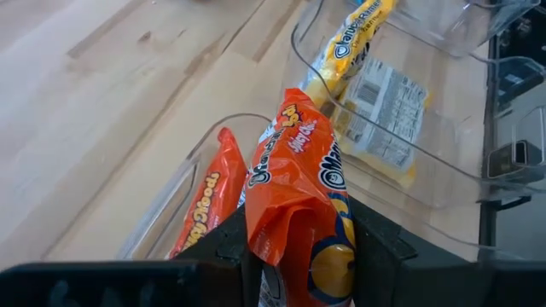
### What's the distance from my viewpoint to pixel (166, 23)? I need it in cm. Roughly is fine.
33 centimetres.

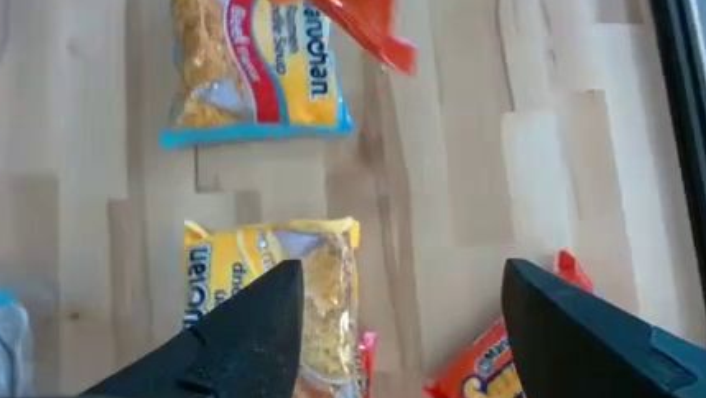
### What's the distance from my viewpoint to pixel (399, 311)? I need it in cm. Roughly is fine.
36 centimetres.

